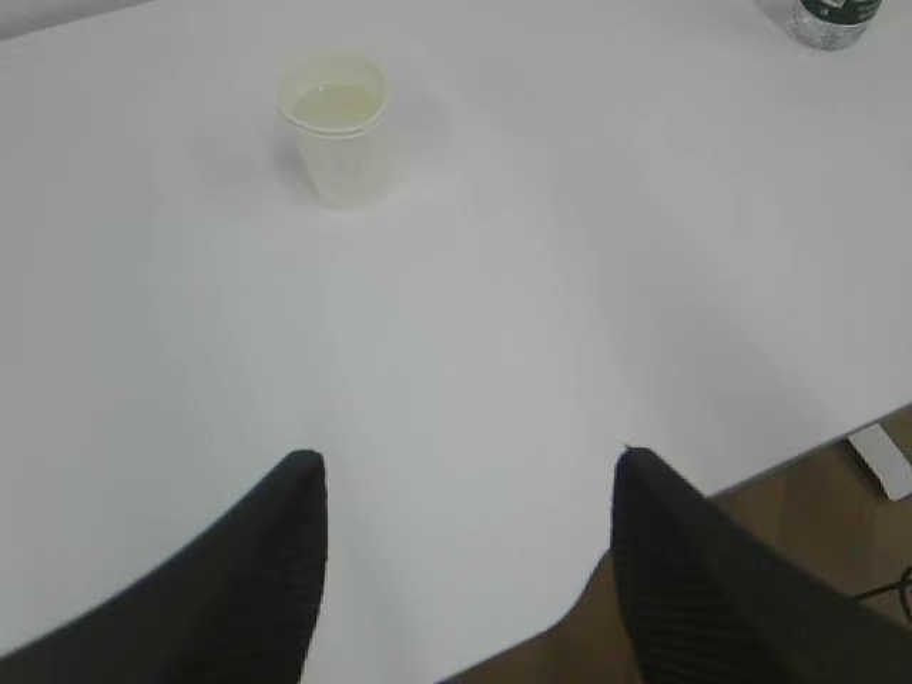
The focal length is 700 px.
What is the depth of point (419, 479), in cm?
39.8
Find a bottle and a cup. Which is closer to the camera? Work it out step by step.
Bottle: pixel (828, 24), depth ~ 56.6 cm
Cup: pixel (334, 93), depth ~ 47.3 cm
Comparison: 47.3 < 56.6
Closer to the camera: cup
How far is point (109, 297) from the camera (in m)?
0.465
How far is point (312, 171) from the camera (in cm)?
47.3
